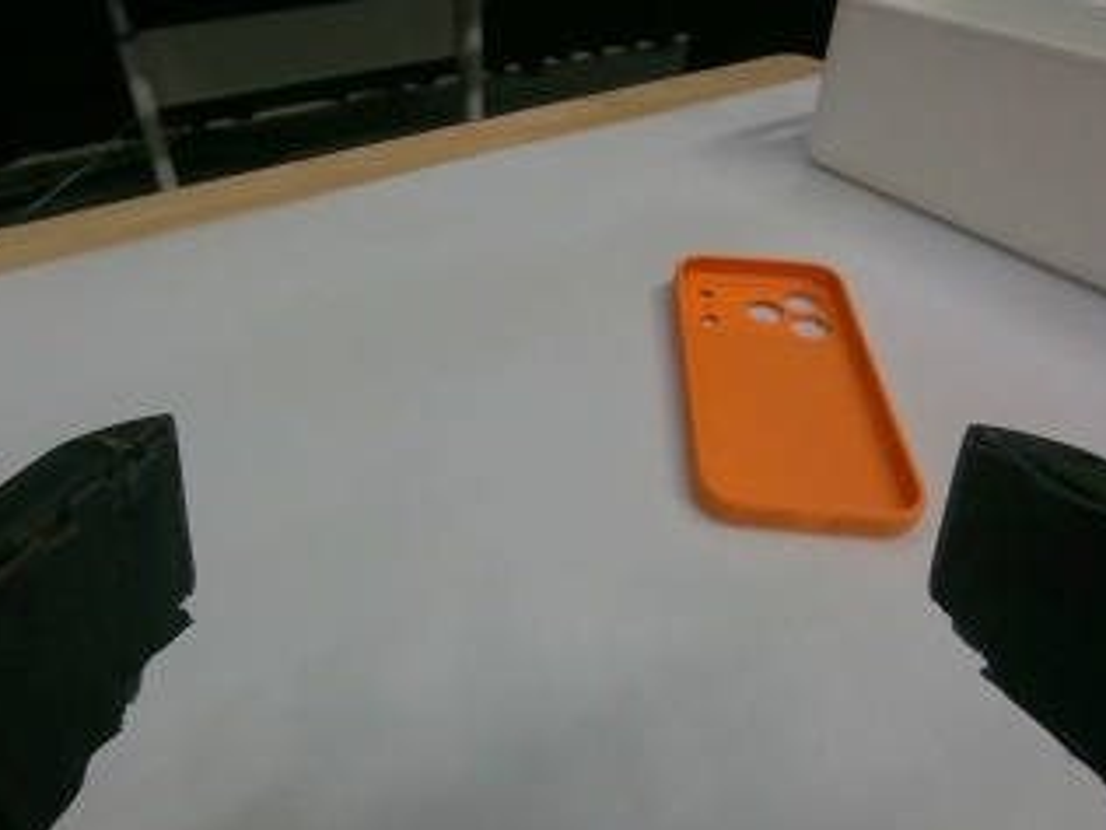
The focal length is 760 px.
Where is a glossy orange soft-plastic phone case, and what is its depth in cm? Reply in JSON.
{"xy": [803, 460], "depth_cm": 27.1}
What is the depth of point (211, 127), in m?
2.033
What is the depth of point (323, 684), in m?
0.208
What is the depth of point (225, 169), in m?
1.874
